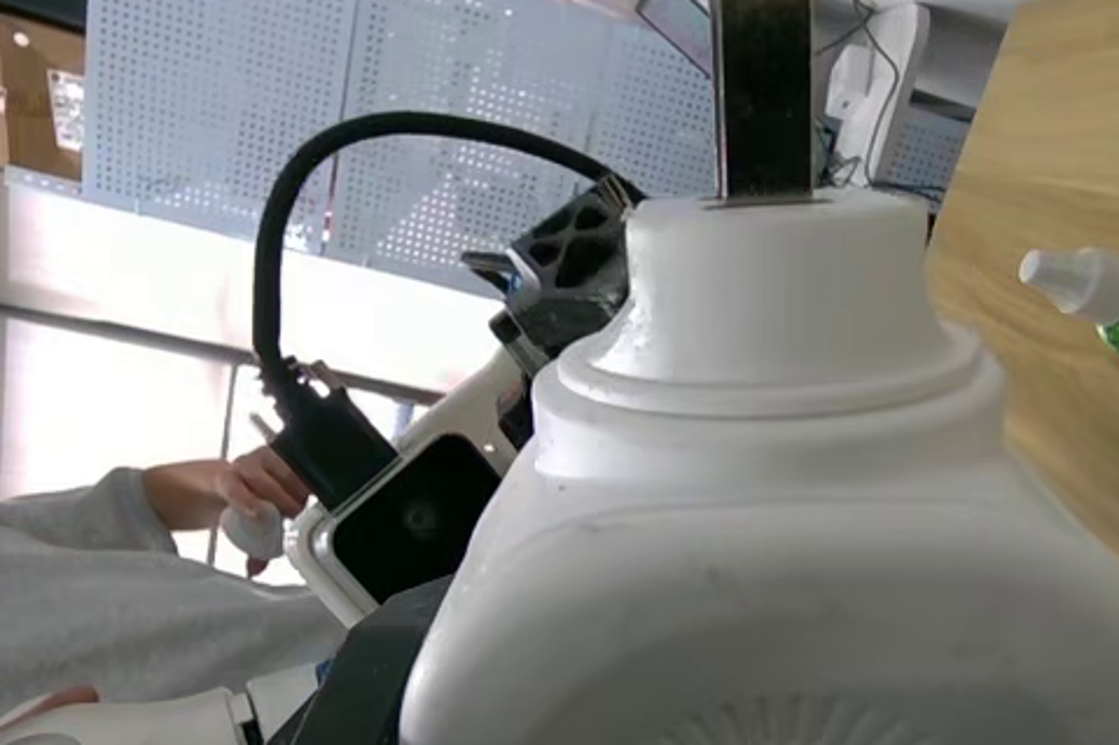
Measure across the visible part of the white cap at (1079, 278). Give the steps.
Physical size ≈ 2.7 cm
Edge pixels: (1068, 314), (1090, 248)
Size in the image = √((1090 - 1068)² + (314 - 248)²) = 70 px
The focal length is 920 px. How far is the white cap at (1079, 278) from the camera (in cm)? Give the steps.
Depth = focal length · physical size / size in the image = 920 · 2.7 / 70 = 35.5 cm
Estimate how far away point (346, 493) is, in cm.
20.8
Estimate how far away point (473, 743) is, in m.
0.061
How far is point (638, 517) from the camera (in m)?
0.062
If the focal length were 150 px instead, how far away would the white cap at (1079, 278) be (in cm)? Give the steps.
Depth = focal length · physical size / size in the image = 150 · 2.7 / 70 = 5.8 cm
